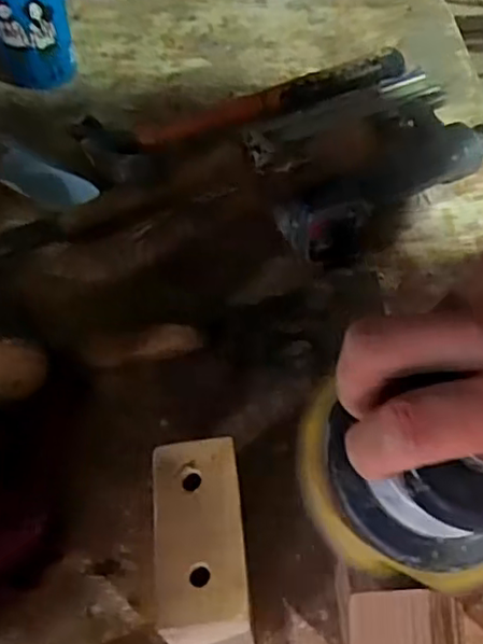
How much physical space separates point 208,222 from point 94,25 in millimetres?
347

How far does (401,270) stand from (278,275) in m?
0.09

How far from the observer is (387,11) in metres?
0.69

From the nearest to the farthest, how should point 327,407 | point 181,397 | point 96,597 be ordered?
1. point 327,407
2. point 96,597
3. point 181,397

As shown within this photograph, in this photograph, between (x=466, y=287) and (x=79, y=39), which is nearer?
(x=466, y=287)

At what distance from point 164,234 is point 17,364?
0.12m

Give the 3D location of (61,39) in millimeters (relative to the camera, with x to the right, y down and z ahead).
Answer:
(-150, -238, 626)

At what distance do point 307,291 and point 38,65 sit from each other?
323 millimetres

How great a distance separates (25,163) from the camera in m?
0.57

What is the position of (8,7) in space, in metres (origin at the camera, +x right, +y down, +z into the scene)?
(-0.179, -0.243, 0.580)

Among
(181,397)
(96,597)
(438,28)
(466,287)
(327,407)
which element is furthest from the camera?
(438,28)

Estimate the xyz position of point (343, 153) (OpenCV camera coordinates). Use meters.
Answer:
(0.078, -0.126, 0.533)

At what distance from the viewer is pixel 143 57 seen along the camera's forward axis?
673 millimetres

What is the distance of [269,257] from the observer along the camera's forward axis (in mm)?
514

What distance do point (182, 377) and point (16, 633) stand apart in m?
0.17

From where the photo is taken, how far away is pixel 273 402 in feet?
1.48

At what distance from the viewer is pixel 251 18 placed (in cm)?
69.2

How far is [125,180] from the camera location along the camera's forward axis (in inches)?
20.99

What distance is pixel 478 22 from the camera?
5.372 ft

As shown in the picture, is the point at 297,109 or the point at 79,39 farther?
the point at 79,39

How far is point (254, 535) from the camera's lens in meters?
0.40

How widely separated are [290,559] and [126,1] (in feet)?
1.87

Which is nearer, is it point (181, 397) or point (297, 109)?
point (181, 397)
